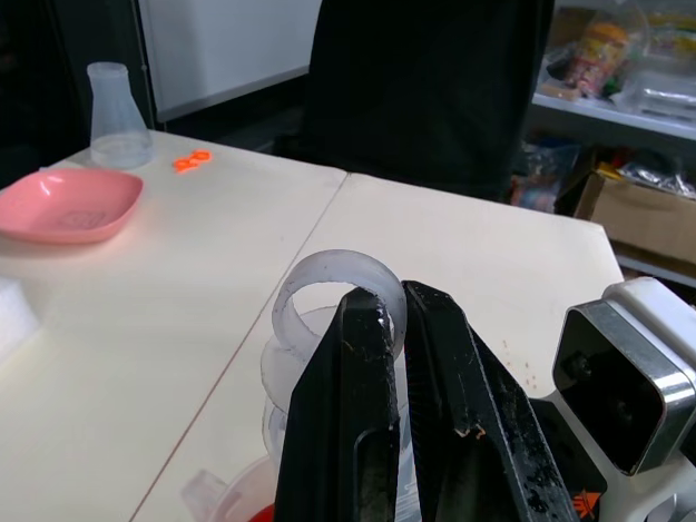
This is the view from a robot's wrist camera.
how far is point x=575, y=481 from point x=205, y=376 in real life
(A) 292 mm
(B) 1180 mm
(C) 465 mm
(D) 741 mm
A
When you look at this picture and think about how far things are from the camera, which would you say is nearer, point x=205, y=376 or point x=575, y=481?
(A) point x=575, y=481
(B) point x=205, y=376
A
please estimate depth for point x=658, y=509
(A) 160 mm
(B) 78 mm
A
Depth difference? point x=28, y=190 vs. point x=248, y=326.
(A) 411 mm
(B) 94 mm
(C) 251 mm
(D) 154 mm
B
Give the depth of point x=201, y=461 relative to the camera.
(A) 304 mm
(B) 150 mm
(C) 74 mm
A
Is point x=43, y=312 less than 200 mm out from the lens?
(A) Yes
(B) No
B
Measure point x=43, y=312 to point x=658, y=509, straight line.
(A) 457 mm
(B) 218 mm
A
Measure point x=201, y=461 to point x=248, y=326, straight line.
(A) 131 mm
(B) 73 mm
A
